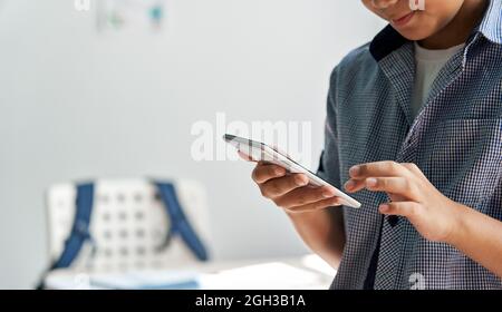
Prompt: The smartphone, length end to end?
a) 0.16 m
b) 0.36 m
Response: a

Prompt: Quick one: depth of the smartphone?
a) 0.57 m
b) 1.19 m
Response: b

